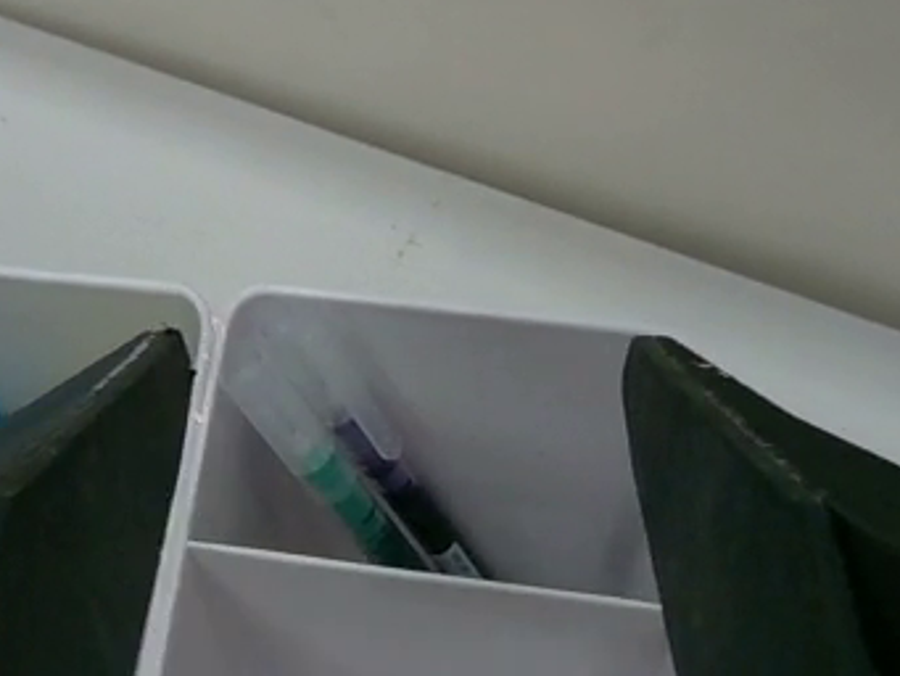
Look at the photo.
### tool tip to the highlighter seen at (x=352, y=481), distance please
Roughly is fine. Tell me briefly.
The straight-line distance between the gripper tips and the highlighter seen at (x=352, y=481) is 87 mm.

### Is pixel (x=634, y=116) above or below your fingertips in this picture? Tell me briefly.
Pixel (x=634, y=116) appears above the fingertips in the picture.

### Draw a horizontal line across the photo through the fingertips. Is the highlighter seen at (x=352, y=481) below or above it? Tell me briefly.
In the photo, the highlighter seen at (x=352, y=481) is below the fingertips.

